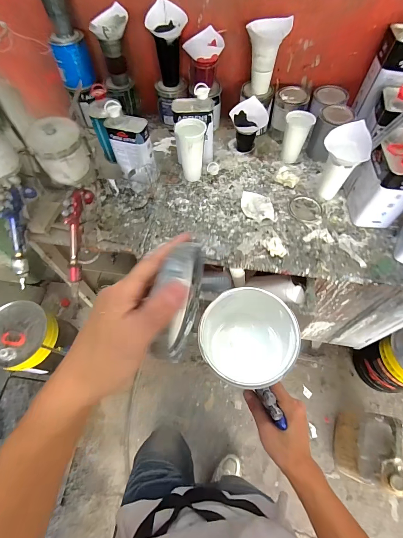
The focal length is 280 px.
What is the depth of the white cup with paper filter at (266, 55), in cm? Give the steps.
Edges: (260, 18), (266, 93)
Real size ~ 21.6 cm
Apparent size = sqrt((266 - 260)**2 + (93 - 18)**2) = 75 px
Distance = focal length * real size / apparent size = 280 * 21.6 / 75 = 80.6 cm
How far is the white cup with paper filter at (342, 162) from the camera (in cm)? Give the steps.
Edges: (370, 134), (317, 191)
Real size ~ 21.4 cm
Apparent size = sqrt((370 - 317)**2 + (191 - 134)**2) = 78 px
Distance = focal length * real size / apparent size = 280 * 21.4 / 78 = 76.8 cm
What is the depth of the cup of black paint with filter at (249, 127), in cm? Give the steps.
Edges: (249, 97), (249, 152)
Real size ~ 17.5 cm
Apparent size = 152 - 97 = 55 px
Distance = focal length * real size / apparent size = 280 * 17.5 / 55 = 89.1 cm
